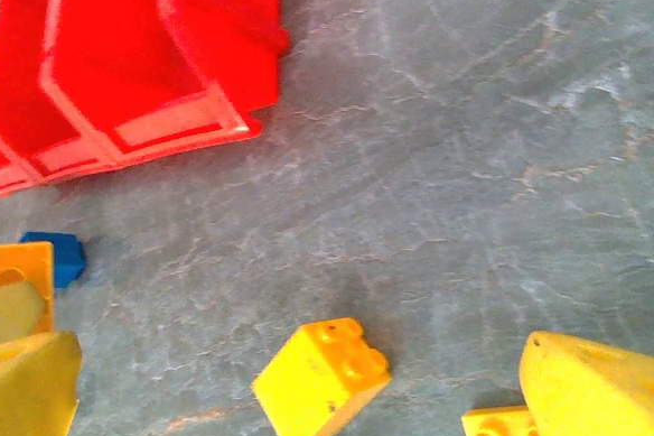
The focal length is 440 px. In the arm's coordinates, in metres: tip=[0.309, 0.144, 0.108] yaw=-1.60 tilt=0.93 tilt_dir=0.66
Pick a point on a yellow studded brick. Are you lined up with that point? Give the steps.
Yellow studded brick: at (324, 383)
Where the gripper would land if lowered straight down: (462, 323)
Error right in the image ≈ -0.041 m
Error up in the image ≈ -0.020 m
Image right, in the arm's axes = (cos(yaw), sin(yaw)) = (cos(-1.60), sin(-1.60)) = (-0.029, -1.000)
Image up, in the arm's axes = (-sin(yaw), cos(yaw)) = (1.000, -0.029)
Move = error right × image right + error up × image up = -0.041 × (-0.029, -1.000) + (-0.020) × (1.000, -0.029) = (-0.019, 0.042) m
New position = tip + move = (0.309, 0.144) + (-0.019, 0.042) = (0.290, 0.186) m
Distance to move = √((-0.019)² + 0.042²) = 0.046 m
Lined up (within 0.02 m)? 0.046 ≥ 0.02, so no
